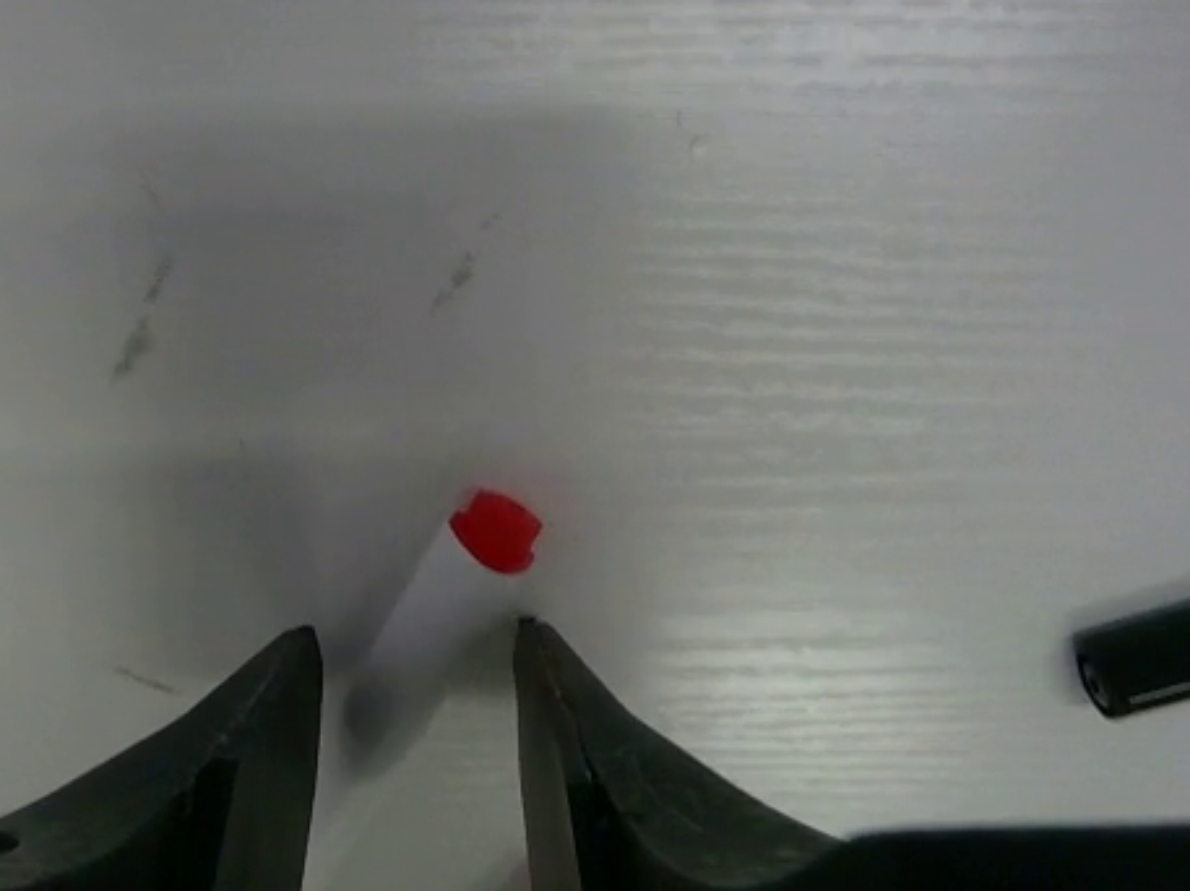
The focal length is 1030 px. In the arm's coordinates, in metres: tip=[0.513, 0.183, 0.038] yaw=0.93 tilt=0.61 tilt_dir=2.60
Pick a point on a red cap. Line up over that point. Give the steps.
Red cap: at (496, 530)
Spot straight below the gripper: (419, 635)
Offset right in the image ~ 0.011 m
Offset up in the image ~ 0.017 m
Image right, in the arm's axes = (cos(yaw), sin(yaw)) = (cos(0.93), sin(0.93)) = (0.598, 0.802)
Image up, in the arm's axes = (-sin(yaw), cos(yaw)) = (-0.802, 0.598)
Move = offset right * image right + offset up * image up = 0.011 * (0.598, 0.802) + 0.017 * (-0.802, 0.598) = (-0.007, 0.019) m
New position = tip + move = (0.513, 0.183) + (-0.007, 0.019) = (0.506, 0.202) m
Length of the move = sqrt((-0.007)**2 + 0.019**2) = 0.02025 m
Already lined up (within 0.02 m)? 0.02025 >= 0.02, so no
